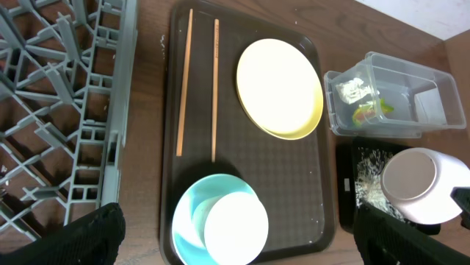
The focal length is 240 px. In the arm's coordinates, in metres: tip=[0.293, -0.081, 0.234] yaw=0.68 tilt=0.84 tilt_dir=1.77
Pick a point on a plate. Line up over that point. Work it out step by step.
Plate: at (277, 81)
Where the gripper would land: (147, 203)
Offset right in the picture ≈ 0.203 m
Offset up in the picture ≈ 0.215 m
Picture right, in the arm's axes = (cos(yaw), sin(yaw)) = (cos(0.68), sin(0.68)) = (0.778, 0.629)
Picture up, in the arm's axes = (-sin(yaw), cos(yaw)) = (-0.629, 0.778)
Move = offset right × picture right + offset up × picture up = 0.203 × (0.778, 0.629) + 0.215 × (-0.629, 0.778) = (0.023, 0.295) m
Target = tip + move = (0.293, -0.081) + (0.023, 0.295) = (0.316, 0.214) m
Distance to move = √(0.023² + 0.295²) = 0.296 m
Lined up already (within 0.02 m)? 0.296 ≥ 0.02, so no
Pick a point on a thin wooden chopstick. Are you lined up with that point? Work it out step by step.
Thin wooden chopstick: at (189, 22)
Where the gripper would land: (147, 203)
Offset right in the picture ≈ 0.034 m
Offset up in the picture ≈ 0.277 m
Picture right, in the arm's axes = (cos(yaw), sin(yaw)) = (cos(0.68), sin(0.68)) = (0.778, 0.629)
Picture up, in the arm's axes = (-sin(yaw), cos(yaw)) = (-0.629, 0.778)
Move = offset right × picture right + offset up × picture up = 0.034 × (0.778, 0.629) + 0.277 × (-0.629, 0.778) = (-0.148, 0.237) m
Target = tip + move = (0.293, -0.081) + (-0.148, 0.237) = (0.145, 0.156) m
Distance to move = √((-0.148)² + 0.237²) = 0.279 m
Lined up (within 0.02 m)? 0.279 ≥ 0.02, so no
